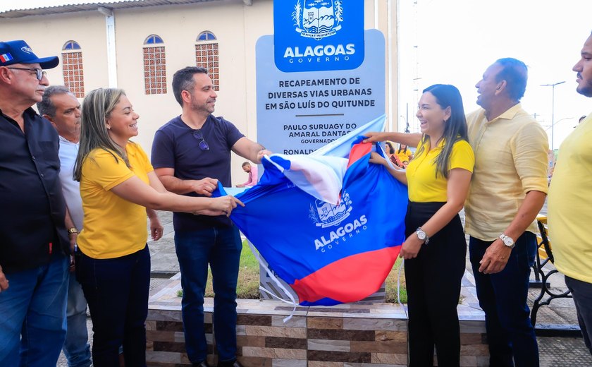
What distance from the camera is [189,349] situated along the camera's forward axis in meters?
2.79

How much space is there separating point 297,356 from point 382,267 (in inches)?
35.2

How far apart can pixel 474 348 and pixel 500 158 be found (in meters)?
1.31

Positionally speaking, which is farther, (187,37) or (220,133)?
(187,37)

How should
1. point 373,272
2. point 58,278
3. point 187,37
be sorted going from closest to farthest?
point 58,278
point 373,272
point 187,37

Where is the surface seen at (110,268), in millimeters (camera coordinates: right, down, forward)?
(-963, 440, 2139)

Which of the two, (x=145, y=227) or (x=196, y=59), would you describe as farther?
(x=196, y=59)

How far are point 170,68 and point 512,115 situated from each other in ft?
44.6

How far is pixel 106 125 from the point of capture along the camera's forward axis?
7.14 ft

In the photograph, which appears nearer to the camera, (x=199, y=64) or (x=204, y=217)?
(x=204, y=217)

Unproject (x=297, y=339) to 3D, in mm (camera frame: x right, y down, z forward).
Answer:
(7, 1086, 2871)

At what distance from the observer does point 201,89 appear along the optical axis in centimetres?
282

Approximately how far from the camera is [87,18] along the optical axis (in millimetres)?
14594

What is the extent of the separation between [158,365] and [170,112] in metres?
12.4

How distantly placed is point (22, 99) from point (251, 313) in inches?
75.2

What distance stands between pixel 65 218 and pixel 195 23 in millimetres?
13019

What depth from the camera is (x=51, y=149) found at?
2090 mm

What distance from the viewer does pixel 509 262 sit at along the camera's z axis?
2.29m

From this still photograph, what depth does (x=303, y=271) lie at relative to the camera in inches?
103

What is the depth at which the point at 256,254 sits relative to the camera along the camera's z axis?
2.97 meters

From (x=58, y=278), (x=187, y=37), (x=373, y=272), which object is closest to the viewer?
(x=58, y=278)

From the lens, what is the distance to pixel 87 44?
14.6 m

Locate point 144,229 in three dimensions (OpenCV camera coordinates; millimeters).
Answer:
(-857, 258, 2340)
